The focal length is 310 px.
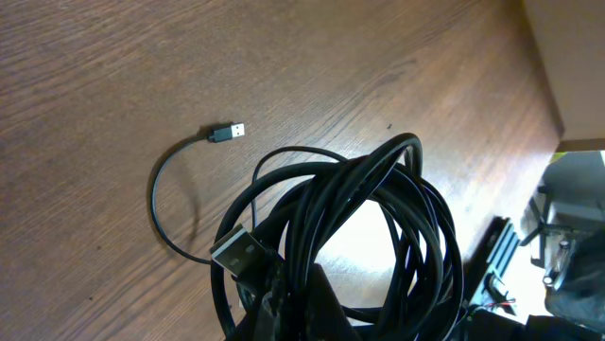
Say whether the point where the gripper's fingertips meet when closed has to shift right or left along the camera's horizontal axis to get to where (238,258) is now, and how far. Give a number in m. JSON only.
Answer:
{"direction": "left", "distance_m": 0.019}

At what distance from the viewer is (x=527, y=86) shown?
0.615 m

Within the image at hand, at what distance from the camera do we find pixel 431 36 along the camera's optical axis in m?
0.455

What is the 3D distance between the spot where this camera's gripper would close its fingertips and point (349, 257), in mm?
282

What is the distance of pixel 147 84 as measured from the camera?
256mm

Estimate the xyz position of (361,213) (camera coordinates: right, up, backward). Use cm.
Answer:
(7.1, -5.2, -37.5)

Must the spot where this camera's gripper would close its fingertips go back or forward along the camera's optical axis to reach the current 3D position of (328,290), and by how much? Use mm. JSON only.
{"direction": "back", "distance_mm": 20}

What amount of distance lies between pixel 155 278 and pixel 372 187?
227mm

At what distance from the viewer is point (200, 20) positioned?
11.04 inches

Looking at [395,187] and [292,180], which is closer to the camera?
[395,187]

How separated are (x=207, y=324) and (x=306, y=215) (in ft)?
0.775

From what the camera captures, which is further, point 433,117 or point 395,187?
point 433,117

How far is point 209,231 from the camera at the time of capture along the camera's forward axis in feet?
0.917

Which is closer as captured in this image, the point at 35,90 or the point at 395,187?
the point at 395,187

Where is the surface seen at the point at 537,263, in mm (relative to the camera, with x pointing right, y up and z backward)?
(1835, -726, -2378)

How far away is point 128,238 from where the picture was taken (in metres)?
0.246

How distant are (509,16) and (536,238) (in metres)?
2.450

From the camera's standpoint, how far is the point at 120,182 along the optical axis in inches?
9.61

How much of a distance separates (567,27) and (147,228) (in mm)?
801

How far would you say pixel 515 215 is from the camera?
0.573 m

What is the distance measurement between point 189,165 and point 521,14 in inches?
27.76

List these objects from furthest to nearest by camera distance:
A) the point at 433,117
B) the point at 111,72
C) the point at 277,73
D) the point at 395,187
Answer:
the point at 433,117 > the point at 277,73 > the point at 111,72 > the point at 395,187

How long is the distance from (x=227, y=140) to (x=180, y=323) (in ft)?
0.546

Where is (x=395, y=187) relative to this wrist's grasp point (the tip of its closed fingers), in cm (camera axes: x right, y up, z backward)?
(3.6, 2.8, -2.2)

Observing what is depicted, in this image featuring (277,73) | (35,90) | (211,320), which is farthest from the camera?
(277,73)

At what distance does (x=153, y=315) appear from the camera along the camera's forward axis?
0.254 metres

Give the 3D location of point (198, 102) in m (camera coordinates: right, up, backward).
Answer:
(-0.095, 0.062, -0.277)
